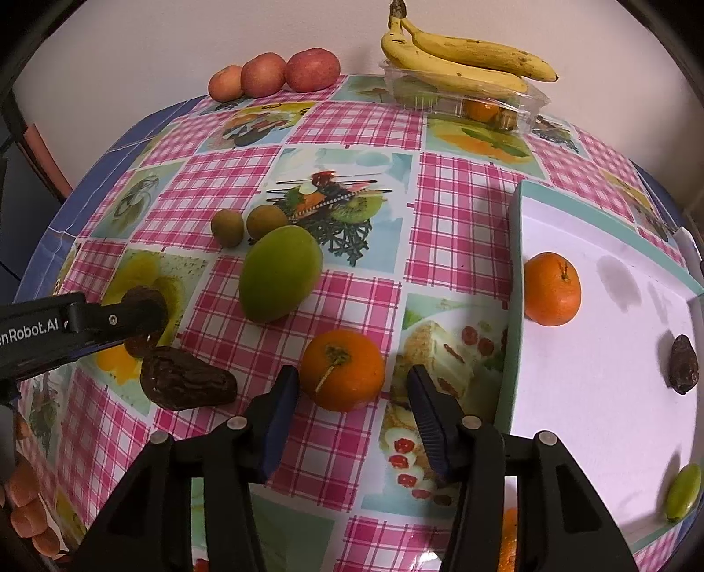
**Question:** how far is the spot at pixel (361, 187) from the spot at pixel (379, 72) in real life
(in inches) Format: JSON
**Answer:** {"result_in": 12.4}

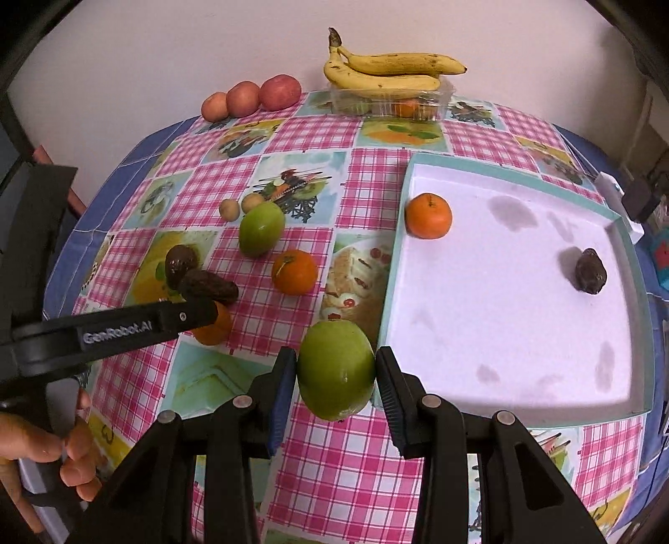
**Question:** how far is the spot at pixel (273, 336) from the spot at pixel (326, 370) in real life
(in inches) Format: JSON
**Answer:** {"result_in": 4.4}

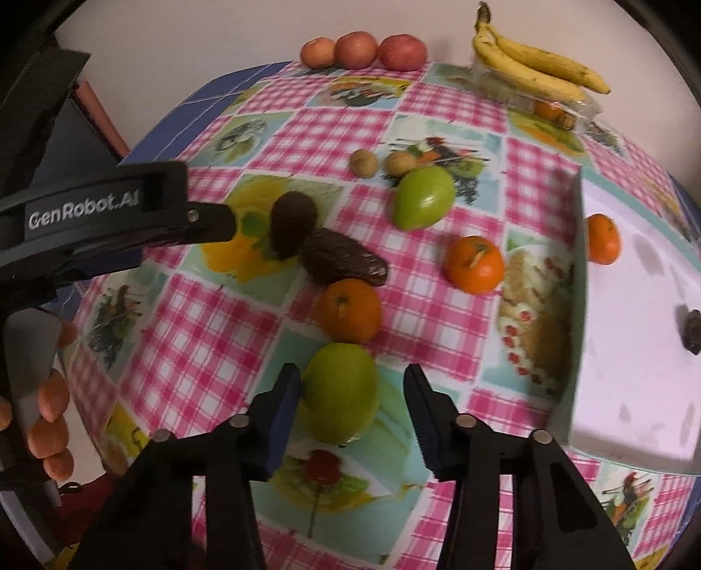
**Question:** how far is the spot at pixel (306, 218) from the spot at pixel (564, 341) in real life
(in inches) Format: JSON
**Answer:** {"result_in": 7.6}

